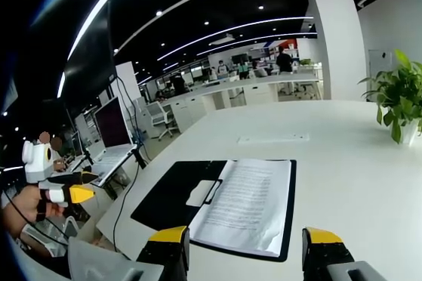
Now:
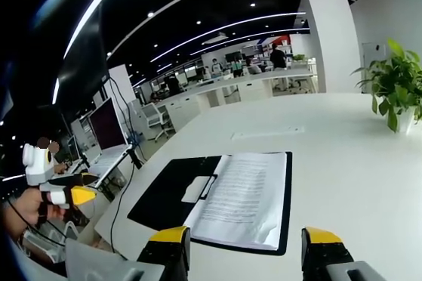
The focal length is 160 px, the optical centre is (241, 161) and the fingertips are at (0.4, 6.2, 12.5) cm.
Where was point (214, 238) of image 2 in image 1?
[218, 243]
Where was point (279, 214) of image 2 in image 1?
[282, 222]
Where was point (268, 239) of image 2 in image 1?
[271, 246]
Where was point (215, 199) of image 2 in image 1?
[220, 205]
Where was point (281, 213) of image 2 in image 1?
[284, 220]
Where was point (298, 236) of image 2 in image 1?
[299, 237]
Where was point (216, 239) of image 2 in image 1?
[220, 243]
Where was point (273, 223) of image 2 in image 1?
[276, 230]
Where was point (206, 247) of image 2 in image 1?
[210, 251]
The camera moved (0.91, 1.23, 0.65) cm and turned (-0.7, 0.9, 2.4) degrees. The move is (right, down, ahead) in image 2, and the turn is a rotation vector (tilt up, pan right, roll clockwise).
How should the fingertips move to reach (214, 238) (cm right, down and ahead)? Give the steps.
In image 1: (218, 243)
Lens distortion: too large to triangulate
Estimated depth: about 28.8 cm
Right of the camera: about -5.4 cm
Down from the camera: about 15.3 cm
Offset = (right, down, depth) - fingertips = (-5.4, 15.3, 28.8) - (0.4, 6.2, 12.5) = (-5.8, 9.1, 16.3) cm
If I closed now, would that point be between the fingertips? no
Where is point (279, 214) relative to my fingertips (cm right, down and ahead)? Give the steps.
In image 1: (282, 222)
Lens distortion: small
With the camera's turn undone = (282, 222) rotated by (0.7, -0.9, -2.4) degrees = (282, 218)
Disparity in y = 218 - 214 = 4 px, too small to triangulate
Estimated depth: about 30.1 cm
Right of the camera: about 7.6 cm
Down from the camera: about 10.8 cm
Offset = (right, down, depth) - fingertips = (7.6, 10.8, 30.1) - (0.4, 6.2, 12.5) = (7.2, 4.6, 17.6) cm
If I closed now, would that point be between the fingertips? no
